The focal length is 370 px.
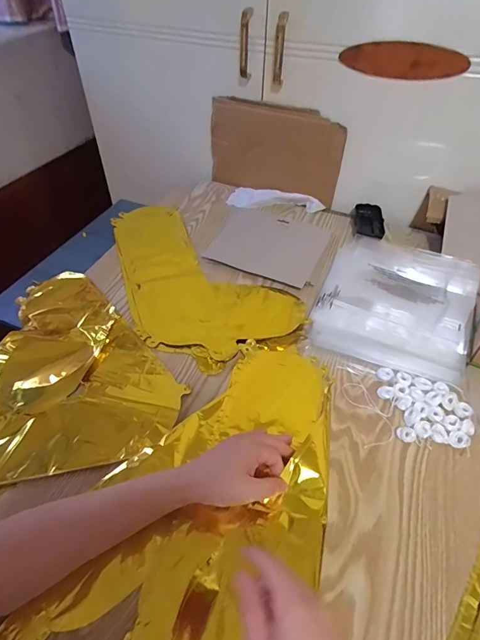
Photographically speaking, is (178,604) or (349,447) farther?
(349,447)

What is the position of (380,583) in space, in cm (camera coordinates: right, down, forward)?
(13.2, 24.8, 35.8)

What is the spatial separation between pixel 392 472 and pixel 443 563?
0.090 metres

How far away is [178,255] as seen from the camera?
69.6 centimetres

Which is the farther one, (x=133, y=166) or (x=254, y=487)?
(x=133, y=166)

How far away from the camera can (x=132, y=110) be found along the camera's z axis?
3.362 ft

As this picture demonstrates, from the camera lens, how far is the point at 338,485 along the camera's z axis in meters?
0.418

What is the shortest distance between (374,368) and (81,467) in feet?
1.288

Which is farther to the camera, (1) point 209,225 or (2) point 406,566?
(1) point 209,225

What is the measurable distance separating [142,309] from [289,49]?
0.524 metres

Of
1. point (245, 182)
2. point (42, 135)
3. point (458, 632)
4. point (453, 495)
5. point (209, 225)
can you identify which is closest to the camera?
point (458, 632)

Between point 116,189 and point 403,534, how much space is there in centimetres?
107.8

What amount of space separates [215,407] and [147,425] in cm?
8.7

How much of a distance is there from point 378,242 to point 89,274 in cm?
53.3

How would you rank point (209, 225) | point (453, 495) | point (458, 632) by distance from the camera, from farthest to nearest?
point (209, 225), point (453, 495), point (458, 632)

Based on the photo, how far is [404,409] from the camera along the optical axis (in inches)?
18.81

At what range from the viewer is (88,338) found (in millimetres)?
535

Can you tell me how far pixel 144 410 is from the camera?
1.524ft

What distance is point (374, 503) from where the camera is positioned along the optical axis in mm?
406

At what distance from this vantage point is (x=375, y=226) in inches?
30.47

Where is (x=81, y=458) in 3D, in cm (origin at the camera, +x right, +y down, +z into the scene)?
(-18.2, 15.9, 42.6)

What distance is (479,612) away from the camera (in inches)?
13.56

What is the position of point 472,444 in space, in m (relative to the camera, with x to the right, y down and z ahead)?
(0.277, 0.147, 0.455)
